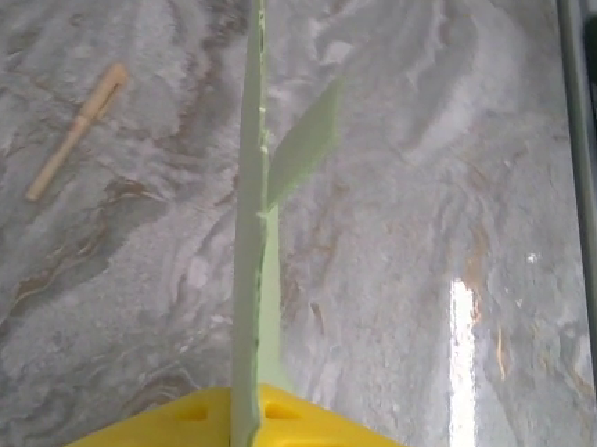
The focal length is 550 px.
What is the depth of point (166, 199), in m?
0.423
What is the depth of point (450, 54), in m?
0.483
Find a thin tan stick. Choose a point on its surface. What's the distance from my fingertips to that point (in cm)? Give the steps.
Where the fingertips would meet: pixel (233, 418), depth ≈ 9.3 cm
Thin tan stick: pixel (74, 133), depth ≈ 44.3 cm
Forward = object depth − fingertip depth = 44.3 − 9.3 = 35.0 cm
Right of the fingertips ≈ -12.5 cm
Down from the fingertips ≈ -10.1 cm
Total distance = √(forward² + right² + down²) = √(35.0² + (-12.5)² + (-10.1)²) = 38.5 cm
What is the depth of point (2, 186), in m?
0.424
